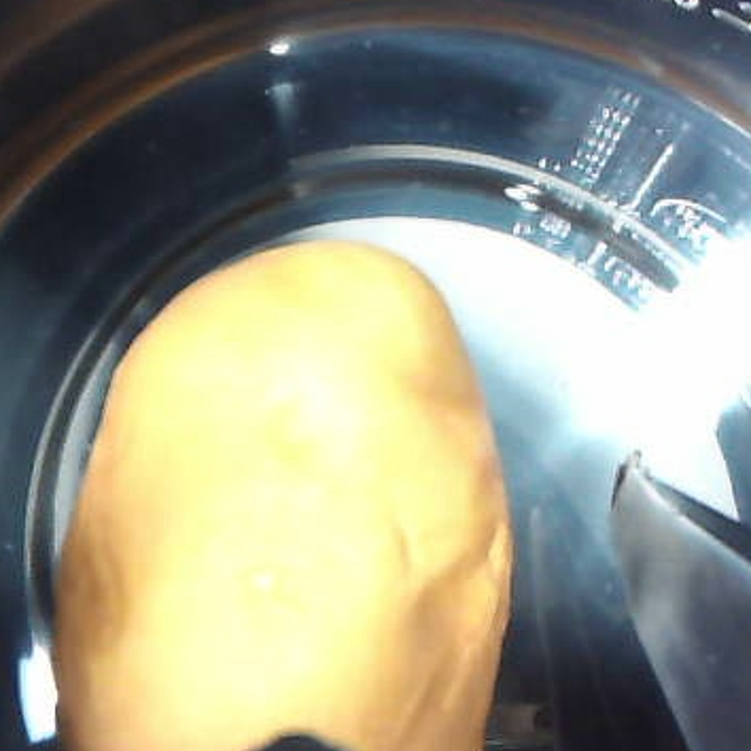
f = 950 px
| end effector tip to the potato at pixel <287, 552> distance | 0.038 m. |
